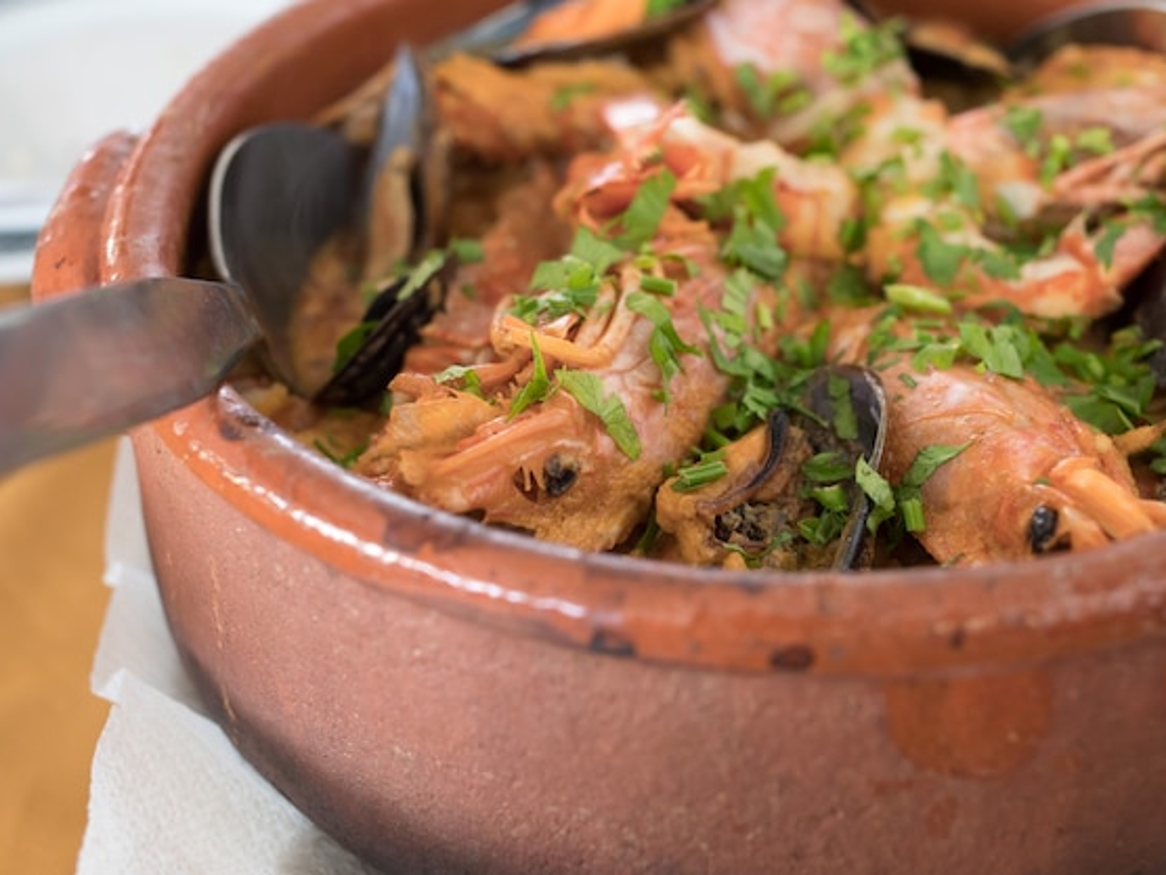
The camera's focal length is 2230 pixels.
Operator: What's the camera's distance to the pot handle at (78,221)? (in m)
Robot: 0.419
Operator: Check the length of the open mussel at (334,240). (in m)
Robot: 0.075
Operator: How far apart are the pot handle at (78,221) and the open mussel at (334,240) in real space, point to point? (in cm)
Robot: 7.4
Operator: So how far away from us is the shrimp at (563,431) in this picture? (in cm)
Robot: 38.4
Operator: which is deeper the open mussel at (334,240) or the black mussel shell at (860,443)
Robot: open mussel
